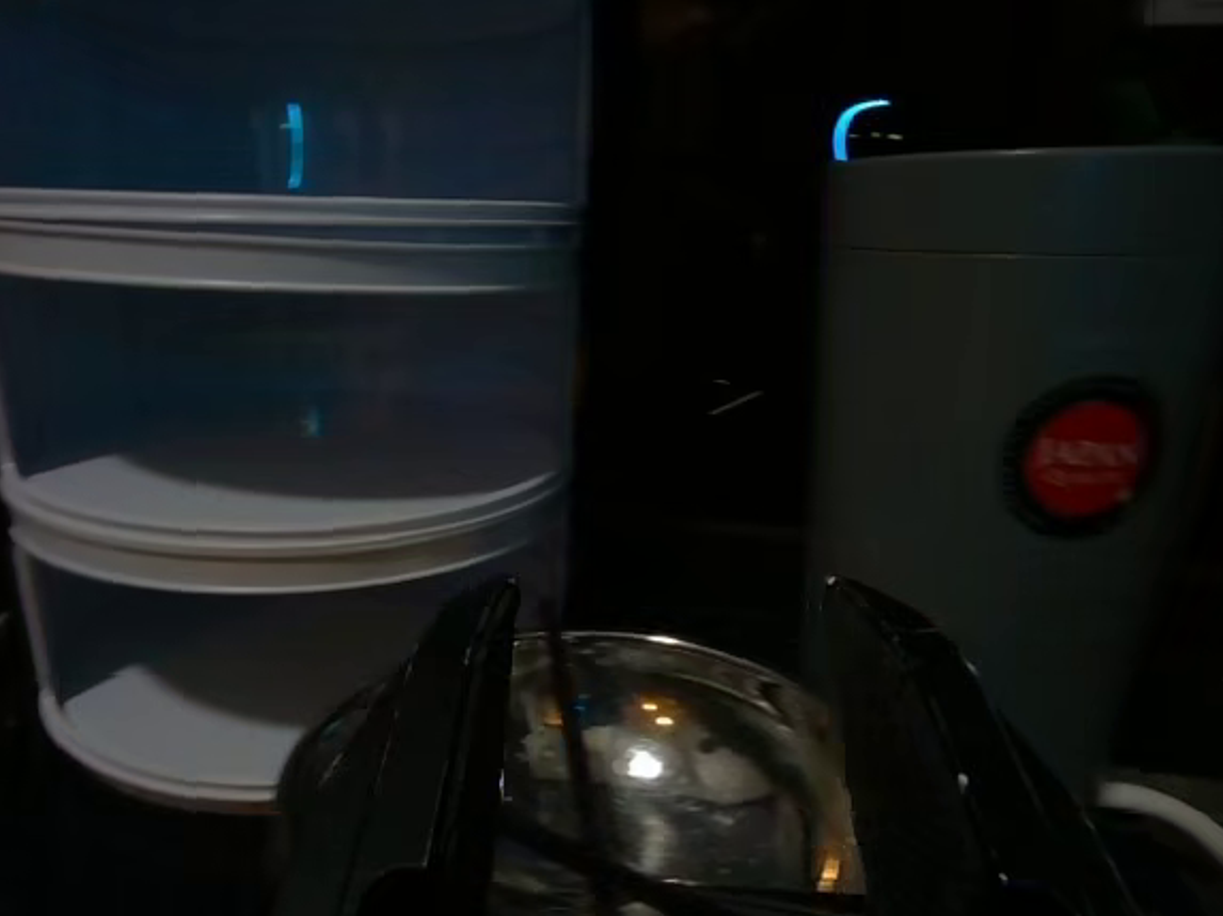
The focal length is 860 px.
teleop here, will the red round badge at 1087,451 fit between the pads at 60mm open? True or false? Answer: True
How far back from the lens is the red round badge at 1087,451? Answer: 247mm
